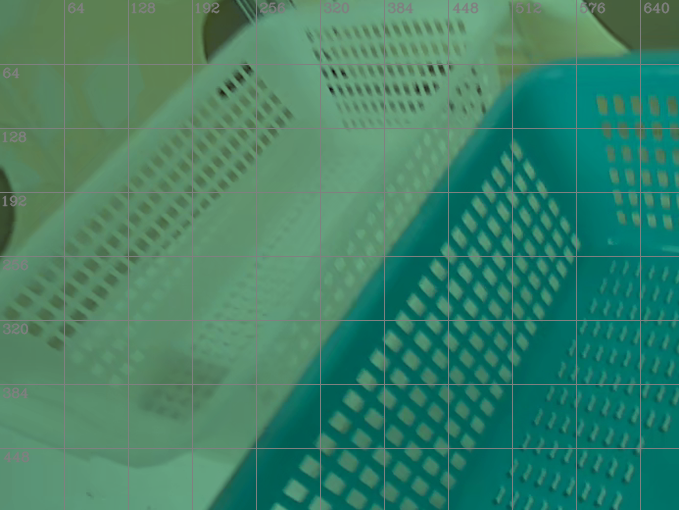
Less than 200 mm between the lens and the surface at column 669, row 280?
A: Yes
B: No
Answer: B
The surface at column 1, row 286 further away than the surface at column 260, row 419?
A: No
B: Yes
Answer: B
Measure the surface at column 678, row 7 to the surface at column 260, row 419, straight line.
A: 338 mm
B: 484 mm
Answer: A
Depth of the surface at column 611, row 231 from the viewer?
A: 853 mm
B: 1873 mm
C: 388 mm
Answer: C
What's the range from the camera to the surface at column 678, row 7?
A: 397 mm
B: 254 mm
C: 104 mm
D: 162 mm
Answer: A
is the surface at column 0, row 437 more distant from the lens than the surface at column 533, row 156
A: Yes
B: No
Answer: A
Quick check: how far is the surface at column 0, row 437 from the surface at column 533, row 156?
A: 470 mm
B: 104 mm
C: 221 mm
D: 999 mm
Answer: A
